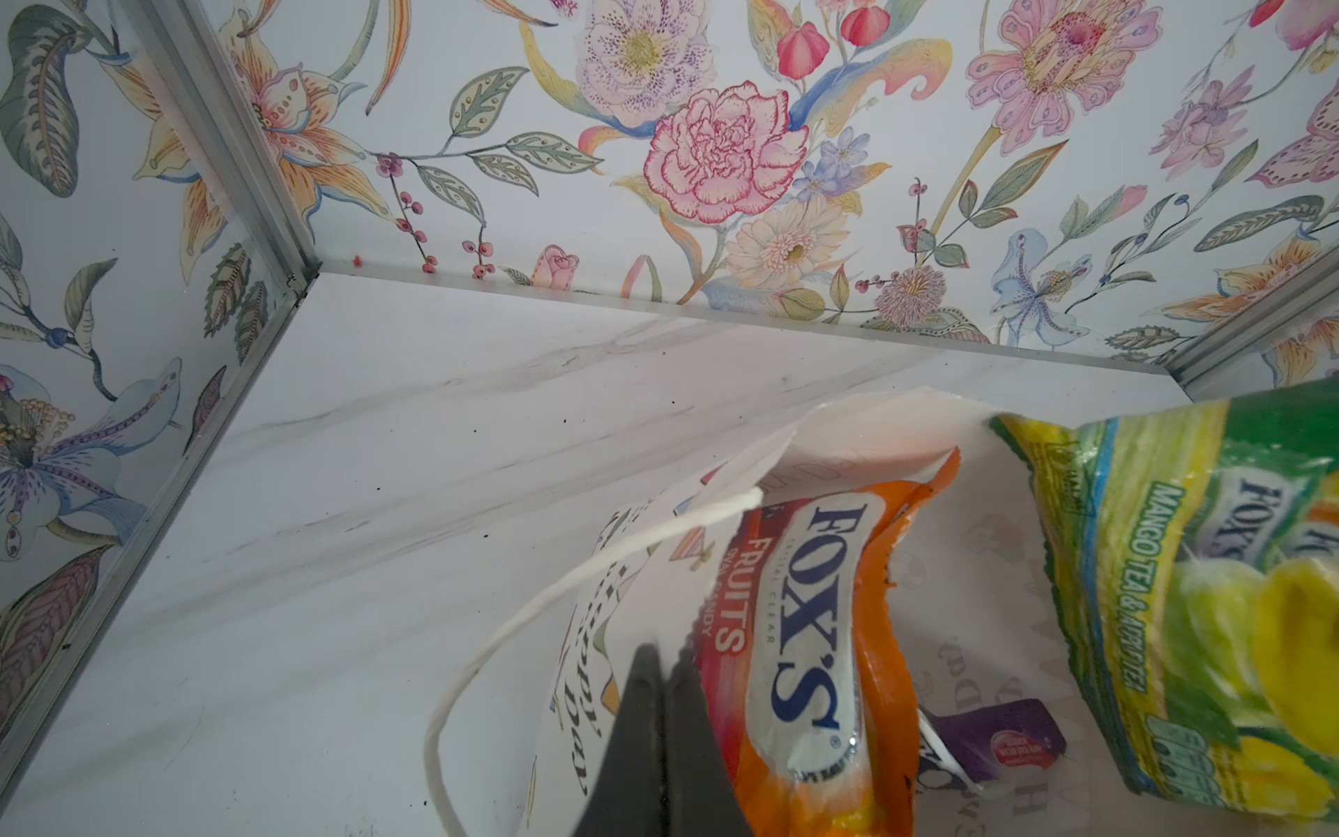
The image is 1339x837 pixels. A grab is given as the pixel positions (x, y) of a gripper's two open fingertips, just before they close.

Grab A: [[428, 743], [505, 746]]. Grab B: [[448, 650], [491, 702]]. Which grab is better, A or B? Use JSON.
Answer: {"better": "B", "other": "slips"}

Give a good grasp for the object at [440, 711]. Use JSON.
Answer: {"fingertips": [[467, 640], [497, 678]]}

